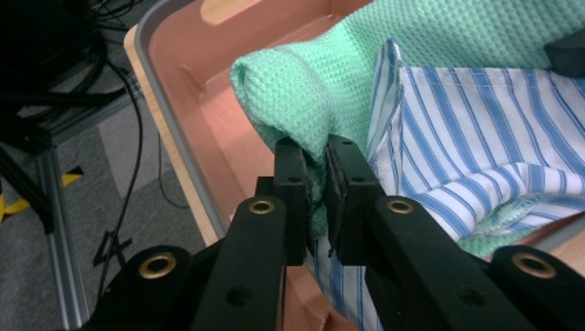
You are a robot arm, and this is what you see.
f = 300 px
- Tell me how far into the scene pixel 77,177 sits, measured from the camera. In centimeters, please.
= 103.5
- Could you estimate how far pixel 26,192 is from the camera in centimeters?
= 95.2
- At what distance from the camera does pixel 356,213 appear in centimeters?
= 7.9
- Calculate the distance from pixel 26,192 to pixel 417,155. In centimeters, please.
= 123.8
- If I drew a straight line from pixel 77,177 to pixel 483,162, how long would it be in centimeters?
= 123.9
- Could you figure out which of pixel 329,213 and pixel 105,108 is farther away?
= pixel 105,108
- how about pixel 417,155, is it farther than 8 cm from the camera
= yes
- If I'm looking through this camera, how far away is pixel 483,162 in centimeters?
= 10.1
